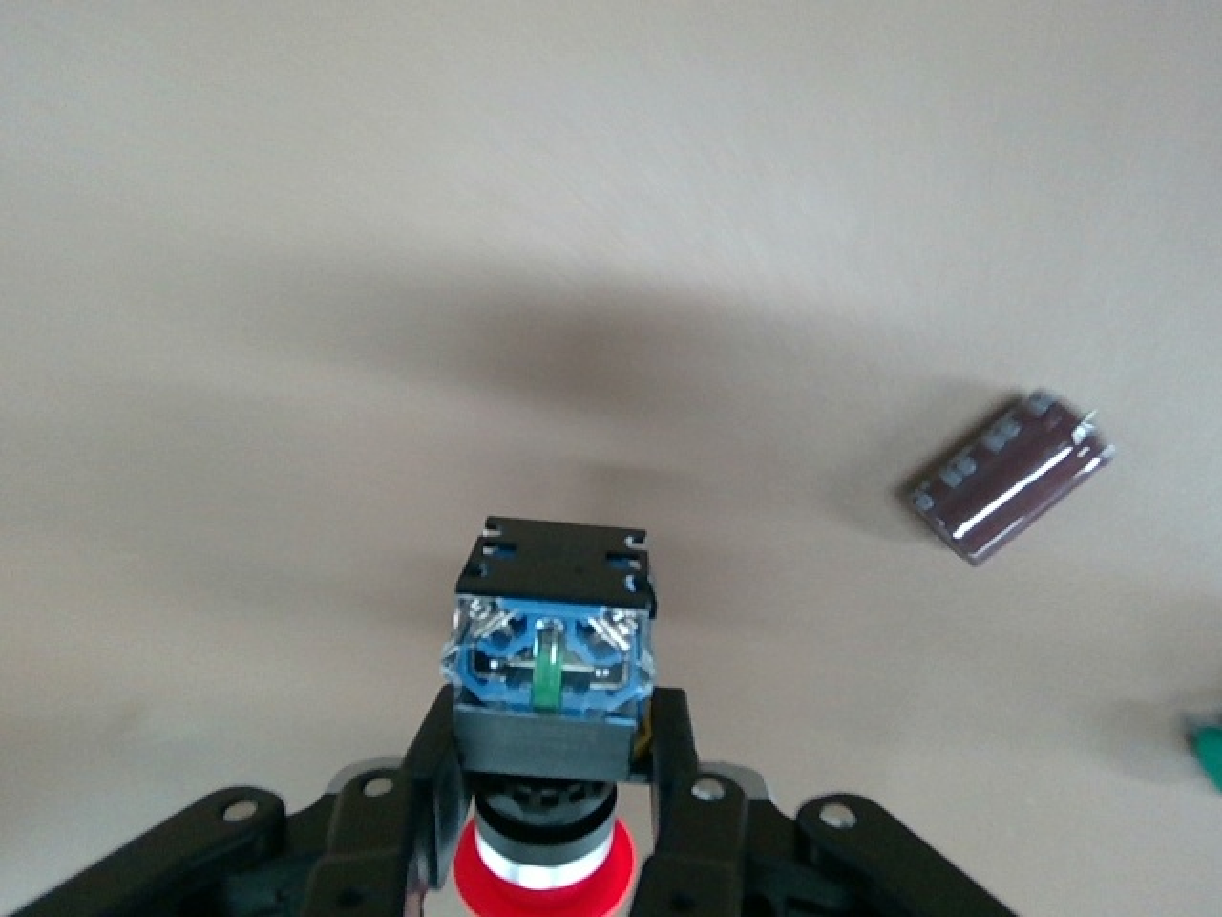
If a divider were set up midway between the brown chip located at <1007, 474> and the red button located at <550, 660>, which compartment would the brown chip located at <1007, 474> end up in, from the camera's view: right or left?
right
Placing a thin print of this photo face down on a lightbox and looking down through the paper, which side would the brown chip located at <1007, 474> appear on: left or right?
left
